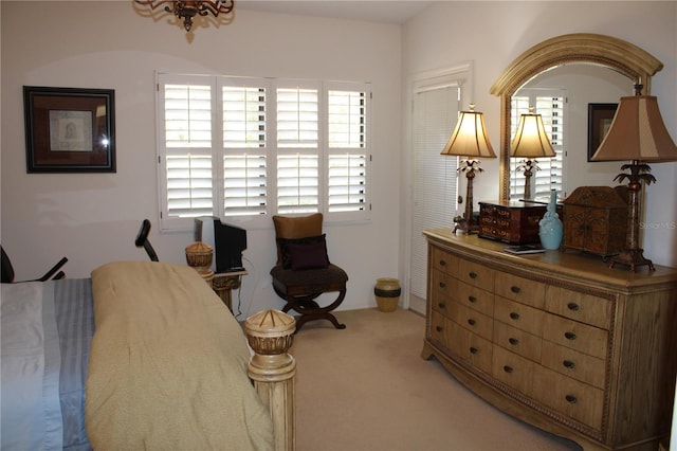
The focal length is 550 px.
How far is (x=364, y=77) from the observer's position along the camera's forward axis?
5.36 meters

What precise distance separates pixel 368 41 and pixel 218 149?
5.91 ft

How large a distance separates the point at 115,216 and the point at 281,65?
198cm

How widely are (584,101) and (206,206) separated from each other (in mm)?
3136

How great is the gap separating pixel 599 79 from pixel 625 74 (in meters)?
0.18

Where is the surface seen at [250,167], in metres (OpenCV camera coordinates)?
(-0.80, -0.52, 5.01)

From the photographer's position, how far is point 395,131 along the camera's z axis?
5531 mm

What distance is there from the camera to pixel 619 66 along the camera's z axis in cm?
303

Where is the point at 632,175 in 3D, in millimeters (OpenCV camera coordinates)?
(1441, -247, 2723)

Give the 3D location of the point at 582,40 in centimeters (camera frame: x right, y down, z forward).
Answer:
(142, -108, 324)

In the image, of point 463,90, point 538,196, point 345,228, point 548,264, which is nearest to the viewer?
point 548,264

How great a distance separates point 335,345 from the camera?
450cm

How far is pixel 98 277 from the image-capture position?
2.87 m

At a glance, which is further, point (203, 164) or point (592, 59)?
point (203, 164)

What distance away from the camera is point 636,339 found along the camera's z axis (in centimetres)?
257

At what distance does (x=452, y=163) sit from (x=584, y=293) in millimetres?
2221

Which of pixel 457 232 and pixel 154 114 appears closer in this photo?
pixel 457 232

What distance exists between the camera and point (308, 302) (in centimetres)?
509

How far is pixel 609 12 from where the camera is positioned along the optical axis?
3121 millimetres

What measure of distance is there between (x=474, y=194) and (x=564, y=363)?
1.87m

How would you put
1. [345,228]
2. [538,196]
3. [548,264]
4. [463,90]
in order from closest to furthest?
[548,264] → [538,196] → [463,90] → [345,228]

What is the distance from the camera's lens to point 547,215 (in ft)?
10.7

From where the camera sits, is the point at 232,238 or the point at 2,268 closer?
the point at 2,268
